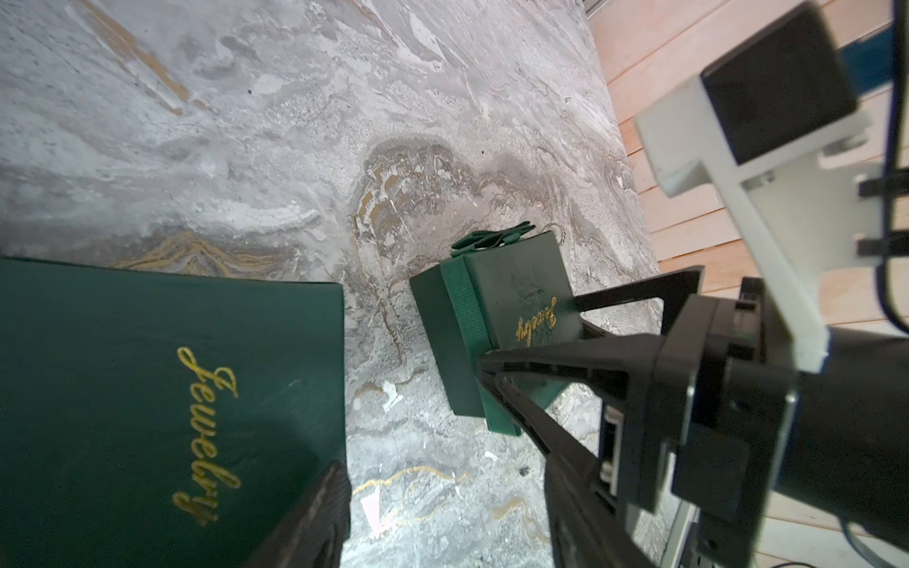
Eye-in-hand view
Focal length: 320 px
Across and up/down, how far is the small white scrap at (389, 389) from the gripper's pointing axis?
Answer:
Left by 0.029 m, then down by 0.029 m
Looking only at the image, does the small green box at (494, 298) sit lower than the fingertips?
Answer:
No
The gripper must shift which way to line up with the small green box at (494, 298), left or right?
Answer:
Right
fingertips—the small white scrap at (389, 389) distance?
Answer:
0.076 m
